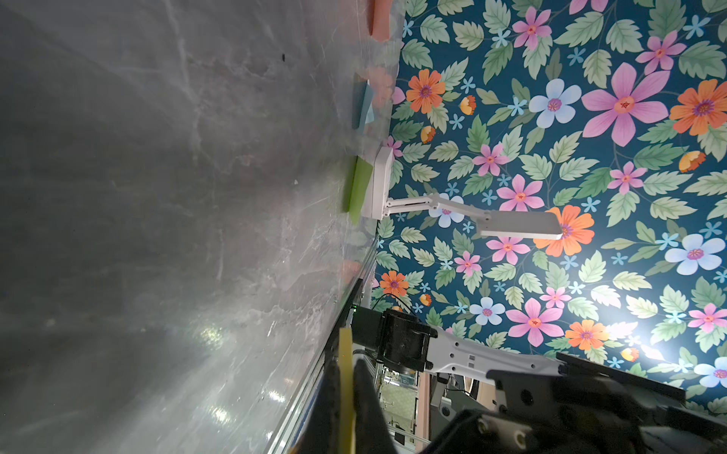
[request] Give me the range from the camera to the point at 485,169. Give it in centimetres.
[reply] 62.7 centimetres
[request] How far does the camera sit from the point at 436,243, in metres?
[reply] 0.722 metres
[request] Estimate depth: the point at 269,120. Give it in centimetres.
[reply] 15.3 centimetres
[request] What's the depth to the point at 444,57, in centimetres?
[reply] 57.2 centimetres
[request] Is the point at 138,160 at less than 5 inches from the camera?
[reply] Yep
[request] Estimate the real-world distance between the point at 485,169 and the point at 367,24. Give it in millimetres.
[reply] 462 millimetres
